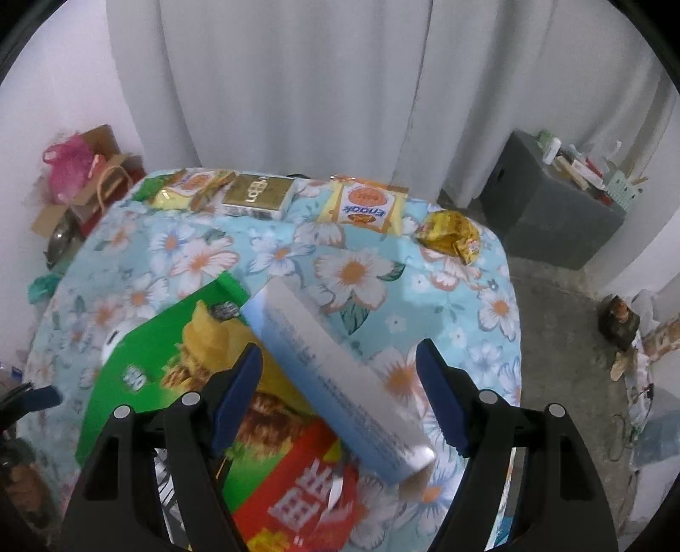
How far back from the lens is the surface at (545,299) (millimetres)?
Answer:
825 mm
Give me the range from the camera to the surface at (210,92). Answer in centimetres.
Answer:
69.9 cm
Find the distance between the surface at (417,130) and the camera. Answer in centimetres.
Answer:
79.1 cm
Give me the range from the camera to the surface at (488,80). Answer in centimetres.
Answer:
55.7 cm
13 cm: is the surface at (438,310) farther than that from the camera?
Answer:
Yes
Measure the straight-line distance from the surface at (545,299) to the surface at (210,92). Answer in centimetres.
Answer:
154.3 cm
